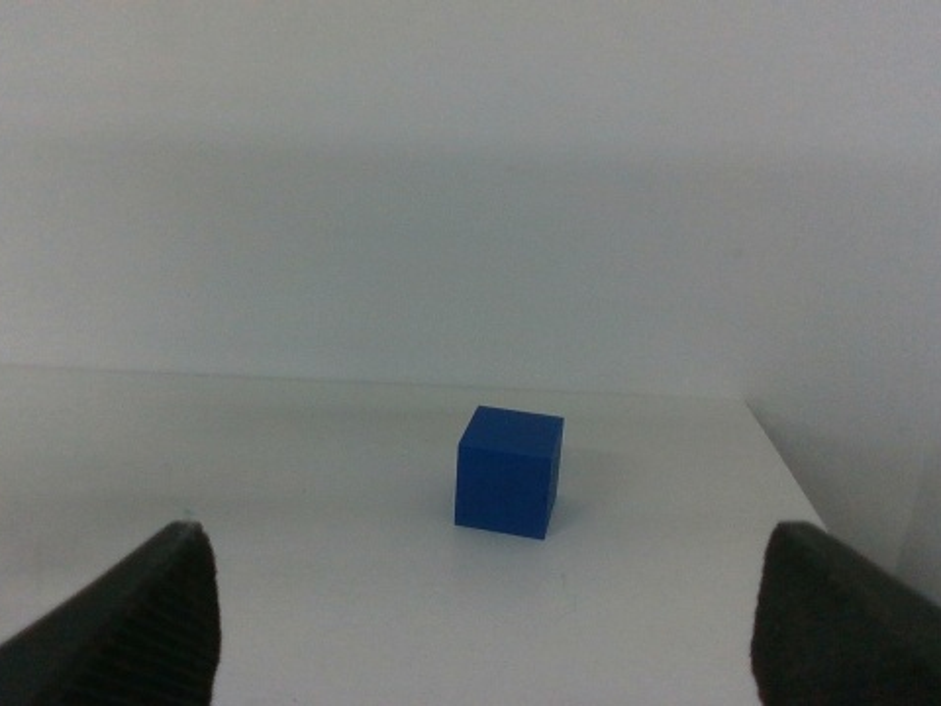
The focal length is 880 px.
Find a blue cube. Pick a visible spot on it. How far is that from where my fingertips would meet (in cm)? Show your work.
Where the fingertips would meet: at (483, 596), depth ≈ 11.9 cm
Blue cube: at (512, 440), depth ≈ 46.9 cm
Forward = object depth − fingertip depth = 46.9 − 11.9 = 35.0 cm
Right of the fingertips ≈ 3.7 cm
Down from the fingertips ≈ 1.2 cm
Distance = √(forward² + right² + down²) = √(35.0² + 3.7² + 1.2²) = 35.2 cm
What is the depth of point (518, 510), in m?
0.47
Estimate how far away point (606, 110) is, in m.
0.58
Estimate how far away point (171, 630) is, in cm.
10.0
